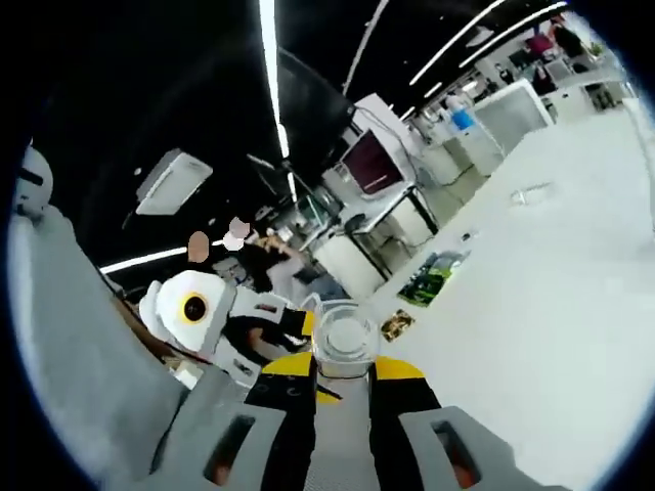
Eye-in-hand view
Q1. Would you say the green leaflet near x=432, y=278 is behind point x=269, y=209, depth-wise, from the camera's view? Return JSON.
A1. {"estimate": false}

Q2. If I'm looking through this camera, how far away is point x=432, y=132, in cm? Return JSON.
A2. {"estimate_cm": 280.5}

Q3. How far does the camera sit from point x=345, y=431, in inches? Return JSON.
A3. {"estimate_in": 9.3}

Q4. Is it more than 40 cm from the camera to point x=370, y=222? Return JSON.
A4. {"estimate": true}

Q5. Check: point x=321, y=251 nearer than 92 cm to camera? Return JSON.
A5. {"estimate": false}

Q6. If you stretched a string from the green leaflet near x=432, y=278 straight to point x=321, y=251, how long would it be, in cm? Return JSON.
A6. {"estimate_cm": 145.1}

